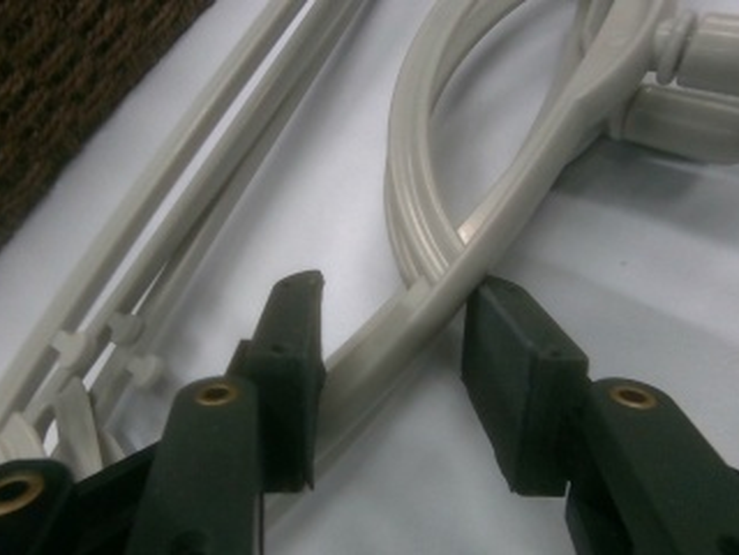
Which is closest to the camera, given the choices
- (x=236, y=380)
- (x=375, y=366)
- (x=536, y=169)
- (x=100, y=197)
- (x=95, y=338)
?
(x=236, y=380)

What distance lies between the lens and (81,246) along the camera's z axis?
0.21m

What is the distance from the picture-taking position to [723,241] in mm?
119

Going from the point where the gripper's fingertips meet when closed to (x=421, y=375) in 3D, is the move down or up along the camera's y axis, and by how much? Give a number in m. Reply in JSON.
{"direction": "down", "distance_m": 0.019}

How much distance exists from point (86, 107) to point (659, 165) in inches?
9.61

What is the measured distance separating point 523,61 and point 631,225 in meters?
0.07

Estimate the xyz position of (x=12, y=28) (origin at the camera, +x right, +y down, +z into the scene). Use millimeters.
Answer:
(-152, -106, 206)

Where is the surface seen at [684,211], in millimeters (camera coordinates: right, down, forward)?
(77, -16, 125)

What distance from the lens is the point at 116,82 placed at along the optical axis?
24.2 centimetres

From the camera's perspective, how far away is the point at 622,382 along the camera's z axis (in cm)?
7.2

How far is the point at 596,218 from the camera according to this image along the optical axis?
13.3cm

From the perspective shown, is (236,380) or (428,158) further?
(428,158)

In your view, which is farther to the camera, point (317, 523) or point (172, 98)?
point (172, 98)

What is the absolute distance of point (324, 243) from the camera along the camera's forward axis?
16.3 cm

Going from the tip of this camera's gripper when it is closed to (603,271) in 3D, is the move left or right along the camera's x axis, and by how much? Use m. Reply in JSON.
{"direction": "right", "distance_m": 0.054}

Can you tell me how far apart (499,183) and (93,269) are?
12.6 centimetres

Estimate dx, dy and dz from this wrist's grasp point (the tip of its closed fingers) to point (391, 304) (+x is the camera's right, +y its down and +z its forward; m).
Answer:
(0.000, -0.001, -0.015)

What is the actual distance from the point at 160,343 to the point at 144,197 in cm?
5.1

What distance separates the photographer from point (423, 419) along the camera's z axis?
12.9cm

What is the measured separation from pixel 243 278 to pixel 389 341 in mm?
91

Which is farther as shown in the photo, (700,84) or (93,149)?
(93,149)

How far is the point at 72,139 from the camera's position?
241mm

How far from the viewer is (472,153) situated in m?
0.15

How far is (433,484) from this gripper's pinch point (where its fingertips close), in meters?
0.05

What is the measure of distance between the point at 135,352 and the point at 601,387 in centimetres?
14.0

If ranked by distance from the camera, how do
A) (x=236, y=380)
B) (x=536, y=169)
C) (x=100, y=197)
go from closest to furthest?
(x=236, y=380), (x=536, y=169), (x=100, y=197)

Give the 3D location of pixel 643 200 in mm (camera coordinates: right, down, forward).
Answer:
(69, -20, 130)
